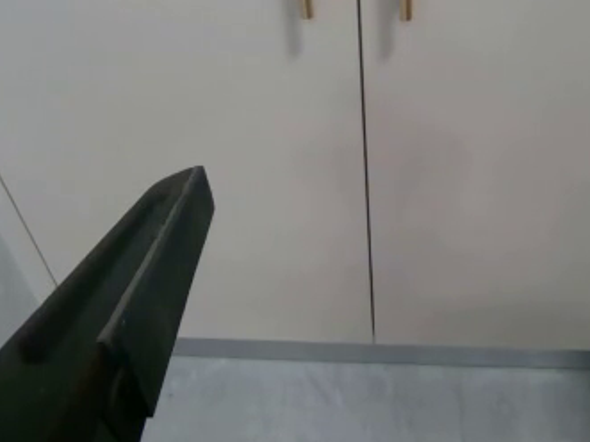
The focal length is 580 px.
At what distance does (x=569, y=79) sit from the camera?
49.1 centimetres

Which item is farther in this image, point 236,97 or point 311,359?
point 311,359

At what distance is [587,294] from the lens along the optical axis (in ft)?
2.144

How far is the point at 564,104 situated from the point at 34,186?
56.1 centimetres

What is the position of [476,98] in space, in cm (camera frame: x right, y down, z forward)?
(16.9, -11.4, 52.1)

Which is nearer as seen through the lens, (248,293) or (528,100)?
(528,100)

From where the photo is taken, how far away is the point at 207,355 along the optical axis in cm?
91.7

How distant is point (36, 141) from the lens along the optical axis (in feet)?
2.114

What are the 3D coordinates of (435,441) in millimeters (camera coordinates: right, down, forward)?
(190, 296, 767)

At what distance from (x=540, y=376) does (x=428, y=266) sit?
1.002 feet

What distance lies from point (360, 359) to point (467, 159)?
0.411 m

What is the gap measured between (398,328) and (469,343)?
9.7cm

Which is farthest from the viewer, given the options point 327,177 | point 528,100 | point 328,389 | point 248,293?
point 328,389

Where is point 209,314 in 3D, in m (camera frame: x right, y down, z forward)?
(-0.106, 0.120, 0.778)

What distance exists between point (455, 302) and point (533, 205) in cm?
17.0

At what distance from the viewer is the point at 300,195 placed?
630 mm

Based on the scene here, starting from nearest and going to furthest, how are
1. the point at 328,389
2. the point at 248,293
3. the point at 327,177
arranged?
the point at 327,177
the point at 248,293
the point at 328,389

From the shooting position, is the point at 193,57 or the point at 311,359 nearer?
the point at 193,57

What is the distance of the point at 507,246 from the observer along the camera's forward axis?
62.8cm

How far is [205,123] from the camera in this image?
59.2 centimetres

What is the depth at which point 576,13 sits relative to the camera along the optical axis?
0.454 m

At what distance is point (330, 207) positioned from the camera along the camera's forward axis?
2.080ft

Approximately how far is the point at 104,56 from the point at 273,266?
0.951 ft
